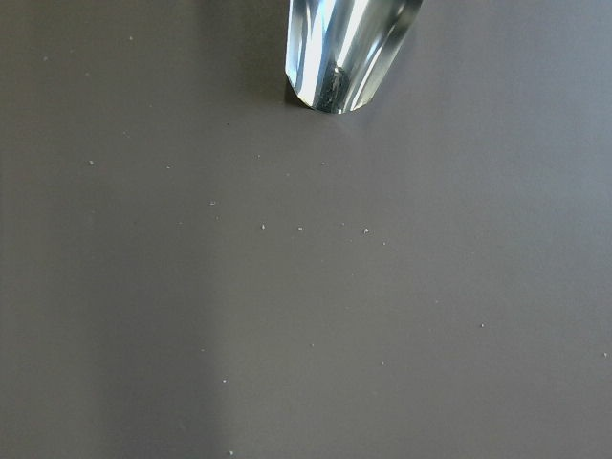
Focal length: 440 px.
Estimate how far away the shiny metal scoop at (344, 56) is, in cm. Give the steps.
Physical size ≈ 8.1 cm
Endpoints: (286, 56), (394, 56)
Size in the image = 394 − 286 = 108 px
Depth = focal length × physical size / size in the image = 440 × 8.1 / 108 = 33.0 cm
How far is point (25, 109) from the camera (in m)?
0.331
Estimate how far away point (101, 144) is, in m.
0.336
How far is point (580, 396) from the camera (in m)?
0.365
